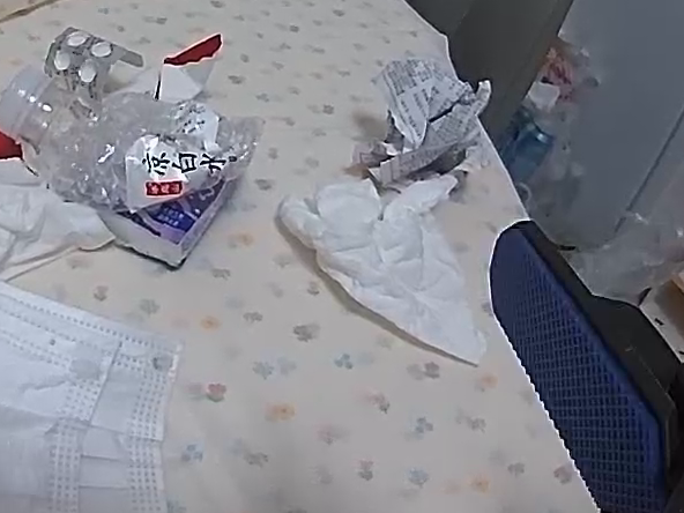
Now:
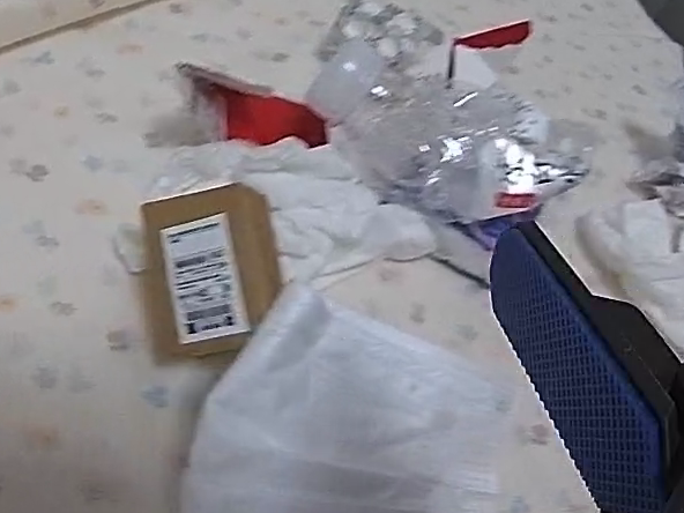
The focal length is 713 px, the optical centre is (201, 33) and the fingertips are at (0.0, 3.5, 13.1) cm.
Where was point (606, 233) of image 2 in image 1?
[298, 214]
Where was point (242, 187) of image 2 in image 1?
out of view
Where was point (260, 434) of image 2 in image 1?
out of view
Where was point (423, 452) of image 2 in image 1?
[71, 397]
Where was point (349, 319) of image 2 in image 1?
out of view
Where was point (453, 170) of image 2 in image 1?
[107, 168]
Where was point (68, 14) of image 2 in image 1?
out of view
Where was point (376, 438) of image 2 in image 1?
[23, 382]
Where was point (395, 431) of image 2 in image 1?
[40, 377]
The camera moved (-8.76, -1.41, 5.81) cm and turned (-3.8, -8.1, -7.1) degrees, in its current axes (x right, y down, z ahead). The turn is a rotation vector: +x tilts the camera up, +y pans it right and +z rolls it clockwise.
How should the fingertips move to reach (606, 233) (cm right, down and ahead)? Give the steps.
Match in image 1: (298, 214)
Lens distortion: too large to triangulate
Depth by eye ~ 25.2 cm
Right of the camera ~ 16.7 cm
Down from the camera ~ 8.3 cm
Offset = (right, down, depth) - fingertips = (16.7, 8.3, 25.2) - (0.0, 3.5, 13.1) = (16.7, 4.8, 12.1) cm
If I closed now, would that point be between the fingertips? no
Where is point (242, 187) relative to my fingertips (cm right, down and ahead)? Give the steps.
Match in image 1: out of view, so can't triangulate
Depth by eye ~ 19.5 cm
Right of the camera = (x - centre x) * depth / focal length = (242 - 201) * 19.5 / 713 = 1.1 cm
Down from the camera = (y - centre y) * depth / focal length = (187 - 33) * 19.5 / 713 = 4.2 cm
Offset = (right, down, depth) - fingertips = (1.1, 4.2, 19.5) - (0.0, 3.5, 13.1) = (1.1, 0.7, 6.4) cm
If I closed now, would that point be between the fingertips? no
